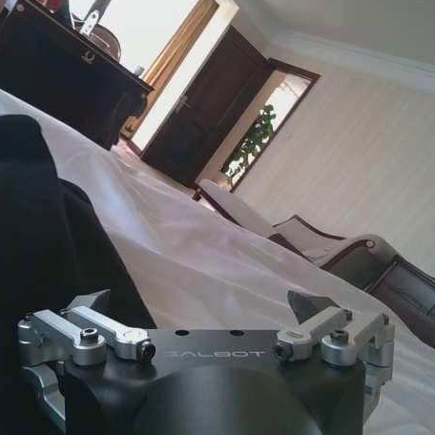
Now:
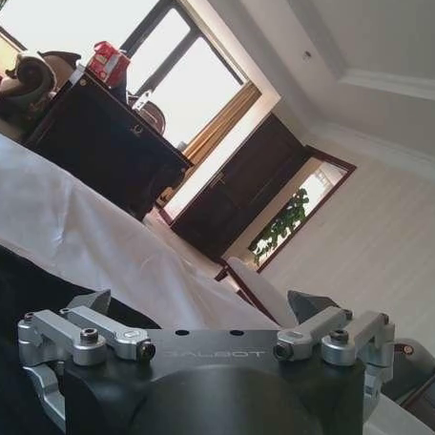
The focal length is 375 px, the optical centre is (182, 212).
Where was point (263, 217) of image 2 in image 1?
[232, 137]
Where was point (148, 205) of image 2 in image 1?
[113, 137]
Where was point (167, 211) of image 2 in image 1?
[135, 142]
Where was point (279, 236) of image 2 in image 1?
[250, 154]
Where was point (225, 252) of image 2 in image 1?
[198, 176]
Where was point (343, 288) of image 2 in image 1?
[312, 197]
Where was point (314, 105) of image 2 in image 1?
[274, 13]
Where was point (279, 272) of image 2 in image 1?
[251, 189]
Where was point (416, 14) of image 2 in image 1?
out of view
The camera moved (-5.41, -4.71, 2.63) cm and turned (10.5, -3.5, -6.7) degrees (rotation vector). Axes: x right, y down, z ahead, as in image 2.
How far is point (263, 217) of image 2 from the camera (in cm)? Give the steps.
In image 1: (232, 137)
Lens distortion: small
Corrected for the turn = (232, 137) rotated by (-10.5, 3.5, 6.7) degrees = (259, 214)
Disparity in x = 259 - 263 = -4 px, too small to triangulate
Estimated depth ~ 527.8 cm
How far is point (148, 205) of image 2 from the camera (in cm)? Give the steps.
In image 1: (113, 137)
Lens distortion: small
Corrected for the turn = (113, 137) rotated by (-10.5, 3.5, 6.7) degrees = (143, 201)
Disparity in x = 143 - 148 = -5 px, too small to triangulate
Estimated depth ~ 345.7 cm
